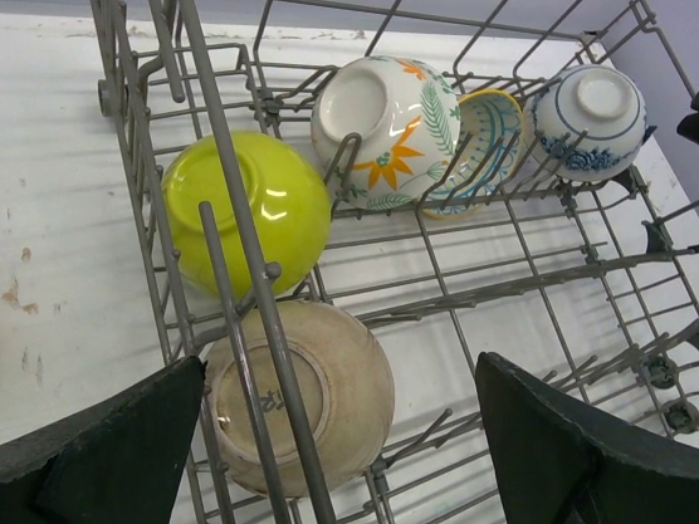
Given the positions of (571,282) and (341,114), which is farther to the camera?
(571,282)

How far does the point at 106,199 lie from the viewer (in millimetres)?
358

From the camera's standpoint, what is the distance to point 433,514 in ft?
1.12

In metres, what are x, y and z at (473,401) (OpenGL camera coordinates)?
(0.099, -0.112, -0.385)

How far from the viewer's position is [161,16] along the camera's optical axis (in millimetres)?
201

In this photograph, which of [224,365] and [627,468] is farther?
[224,365]

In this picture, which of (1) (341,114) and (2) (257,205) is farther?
(1) (341,114)

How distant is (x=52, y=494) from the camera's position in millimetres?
75

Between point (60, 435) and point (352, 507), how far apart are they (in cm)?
27.3

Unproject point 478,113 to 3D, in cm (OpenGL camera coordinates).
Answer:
(10.1, 11.6, -38.3)

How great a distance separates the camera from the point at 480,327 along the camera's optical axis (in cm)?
41.5

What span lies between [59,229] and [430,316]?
279 mm

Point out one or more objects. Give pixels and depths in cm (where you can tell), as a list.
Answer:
- blue-patterned bowl (590, 120): 42.2 cm
- lime-yellow bowl (287, 199): 26.9 cm
- floral bowl (385, 126): 32.0 cm
- blue-striped bowl (485, 151)
- beige bowl (350, 383): 23.9 cm

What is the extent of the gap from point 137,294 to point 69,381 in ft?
0.22

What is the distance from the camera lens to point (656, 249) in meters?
0.48

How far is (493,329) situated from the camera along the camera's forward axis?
16.50 inches

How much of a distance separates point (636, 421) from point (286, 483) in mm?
365

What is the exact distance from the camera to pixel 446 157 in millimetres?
341
